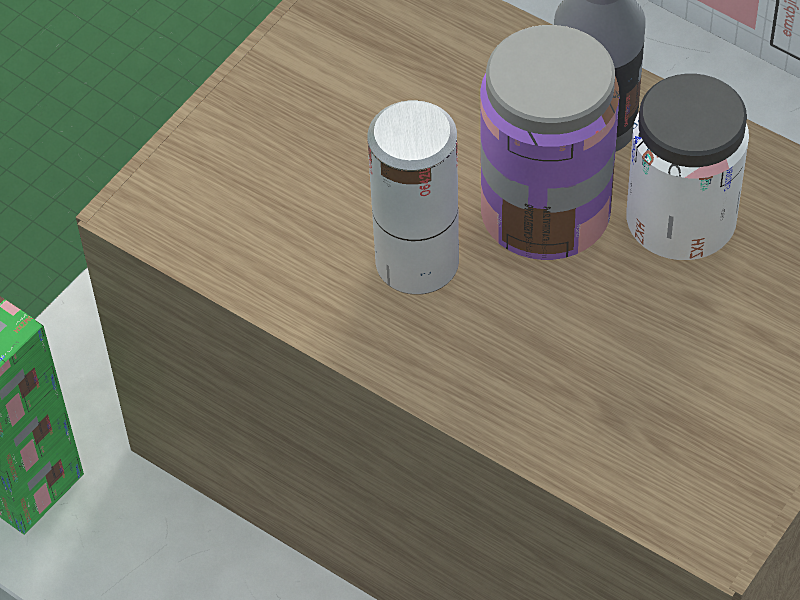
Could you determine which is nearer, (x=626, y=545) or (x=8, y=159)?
(x=626, y=545)

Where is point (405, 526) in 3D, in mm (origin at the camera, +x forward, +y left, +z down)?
(1541, -4, 150)

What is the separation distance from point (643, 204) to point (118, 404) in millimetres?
501

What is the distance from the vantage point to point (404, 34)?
5.237ft

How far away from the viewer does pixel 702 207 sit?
142.8 cm

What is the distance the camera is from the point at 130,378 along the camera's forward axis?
1640 mm

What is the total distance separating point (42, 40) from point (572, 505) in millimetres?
1828

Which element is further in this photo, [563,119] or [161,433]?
[161,433]

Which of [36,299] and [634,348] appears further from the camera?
[36,299]

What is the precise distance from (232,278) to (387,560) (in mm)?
246

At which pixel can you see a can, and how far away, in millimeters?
[414,196], 1382 millimeters

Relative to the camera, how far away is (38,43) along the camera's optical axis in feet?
10.005

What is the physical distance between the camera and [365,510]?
1561mm

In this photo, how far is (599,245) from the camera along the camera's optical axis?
148.8 centimetres

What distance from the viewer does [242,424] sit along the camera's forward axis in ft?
5.188

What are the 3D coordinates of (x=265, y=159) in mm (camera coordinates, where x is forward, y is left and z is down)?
(1536, 89, -93)

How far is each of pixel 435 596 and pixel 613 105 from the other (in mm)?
390

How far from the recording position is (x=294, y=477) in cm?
159.3
